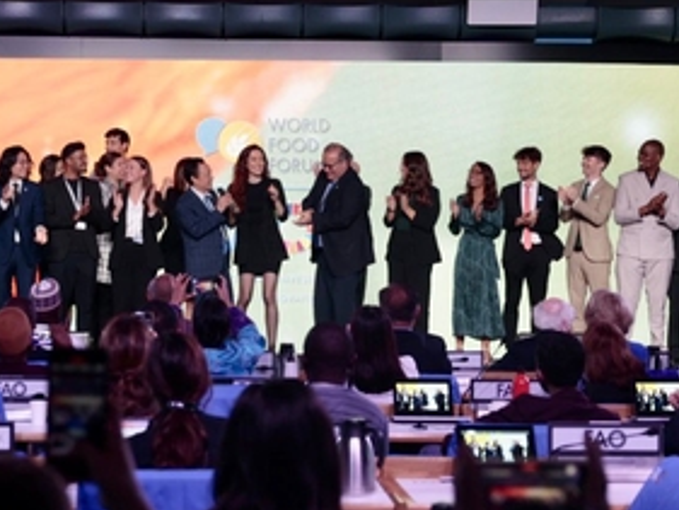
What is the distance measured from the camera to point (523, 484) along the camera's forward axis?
235 cm

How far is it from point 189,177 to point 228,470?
43.6 ft

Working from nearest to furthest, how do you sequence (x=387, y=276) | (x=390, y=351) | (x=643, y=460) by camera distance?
(x=643, y=460), (x=390, y=351), (x=387, y=276)

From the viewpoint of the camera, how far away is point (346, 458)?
6.07 meters

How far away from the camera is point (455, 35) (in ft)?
63.2

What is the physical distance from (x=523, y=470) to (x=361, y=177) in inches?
648

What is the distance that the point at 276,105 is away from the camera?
19309 millimetres

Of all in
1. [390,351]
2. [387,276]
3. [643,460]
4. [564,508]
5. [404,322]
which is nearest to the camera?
[564,508]

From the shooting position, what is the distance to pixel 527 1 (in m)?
18.9

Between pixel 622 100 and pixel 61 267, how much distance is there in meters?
6.01

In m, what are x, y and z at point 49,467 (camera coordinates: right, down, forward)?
(-0.35, 0.26, 2.38)

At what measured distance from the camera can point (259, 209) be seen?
666 inches

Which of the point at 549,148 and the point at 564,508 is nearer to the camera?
the point at 564,508

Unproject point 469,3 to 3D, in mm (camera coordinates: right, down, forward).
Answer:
(1241, -2392, 18935)

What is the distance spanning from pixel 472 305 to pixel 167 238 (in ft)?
9.11

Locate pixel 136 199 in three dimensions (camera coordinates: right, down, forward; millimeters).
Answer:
(-1751, -479, 17088)

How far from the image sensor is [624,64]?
19.7m

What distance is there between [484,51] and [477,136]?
85 cm

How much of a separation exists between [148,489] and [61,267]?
12195 millimetres

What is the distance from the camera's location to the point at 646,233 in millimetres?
17437

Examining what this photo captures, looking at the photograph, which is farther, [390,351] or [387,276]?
[387,276]

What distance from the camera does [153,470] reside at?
17.1 ft

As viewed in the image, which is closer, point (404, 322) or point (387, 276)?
point (404, 322)
